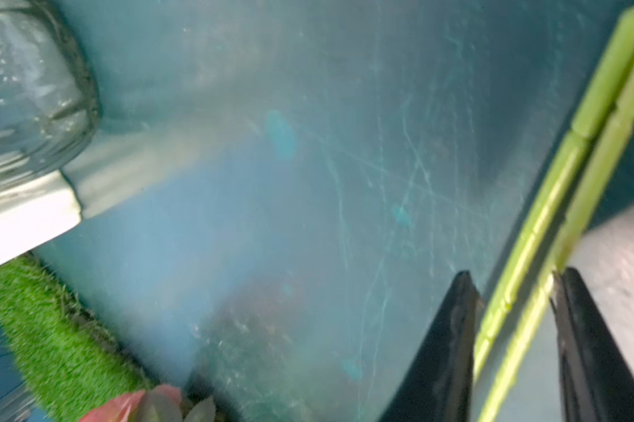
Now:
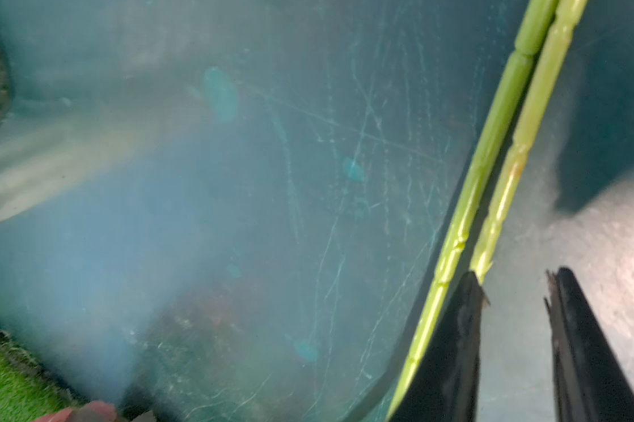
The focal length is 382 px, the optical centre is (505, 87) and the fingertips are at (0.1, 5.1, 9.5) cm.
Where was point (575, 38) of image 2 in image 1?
out of view
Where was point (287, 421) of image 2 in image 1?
out of view
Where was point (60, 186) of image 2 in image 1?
[135, 191]
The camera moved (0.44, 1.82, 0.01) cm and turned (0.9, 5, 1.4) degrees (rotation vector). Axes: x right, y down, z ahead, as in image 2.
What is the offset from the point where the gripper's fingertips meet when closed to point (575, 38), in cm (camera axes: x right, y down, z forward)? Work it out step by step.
Same point in image 1: out of view, so can't triangulate
Estimated depth ≈ 8.9 cm
Right of the camera = (x - centre x) · depth / focal length = (575 - 505) · 8.9 / 382 = 1.6 cm
Down from the camera = (y - centre y) · depth / focal length = (38 - 87) · 8.9 / 382 = -1.1 cm
From the fingertips = (right, down, depth) - fingertips = (1.6, -1.1, 8.9) - (0.1, 5.1, 9.5) = (1.5, -6.2, -0.6) cm
Between the fingers? no
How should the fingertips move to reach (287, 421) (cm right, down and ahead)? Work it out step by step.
Same point in image 1: out of view, so can't triangulate
Estimated depth ≈ 19.9 cm
Right of the camera ≈ -11.4 cm
Down from the camera ≈ 16.3 cm
From the fingertips = (right, down, depth) - fingertips = (-11.4, 16.3, 19.9) - (0.1, 5.1, 9.5) = (-11.5, 11.2, 10.4) cm
Between the fingers? no
